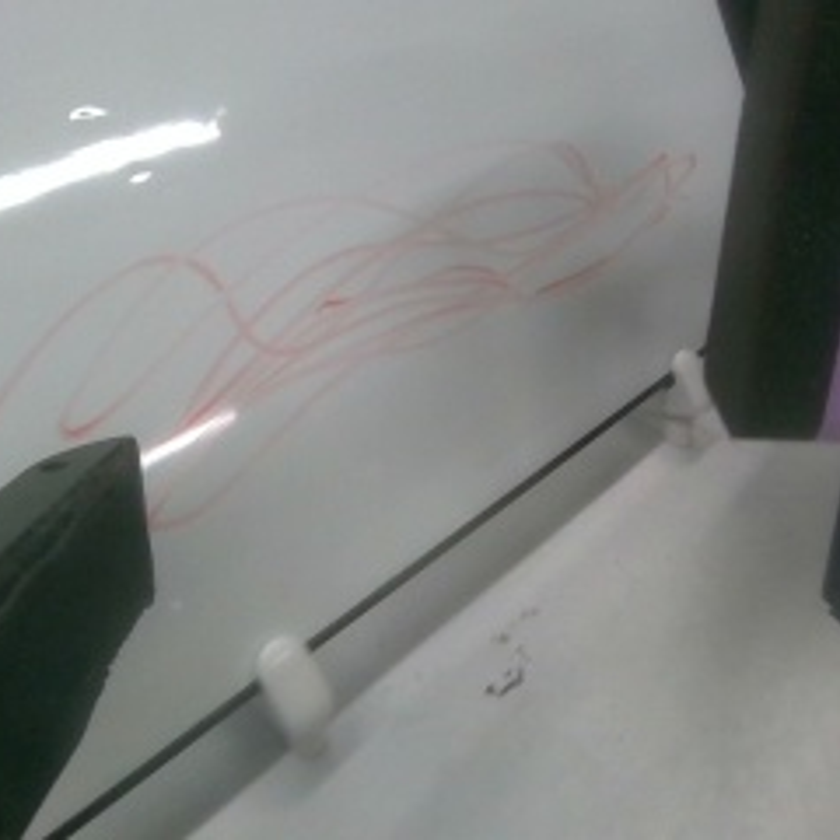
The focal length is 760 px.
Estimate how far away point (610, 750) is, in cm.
19.1
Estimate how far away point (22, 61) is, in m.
0.153
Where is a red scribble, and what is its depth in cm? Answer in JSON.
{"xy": [341, 281], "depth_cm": 19.1}
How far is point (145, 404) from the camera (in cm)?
16.1
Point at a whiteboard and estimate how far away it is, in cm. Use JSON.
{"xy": [288, 236], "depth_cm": 18.3}
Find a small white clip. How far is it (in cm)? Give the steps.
Location: (288, 673)
Edges: (268, 706), (327, 686)
Apparent size = sqrt((327 - 268)**2 + (706 - 686)**2) = 62 px
Actual size ~ 1.4 cm
Distance = focal length * actual size / apparent size = 760 * 1.4 / 62 = 17.2 cm
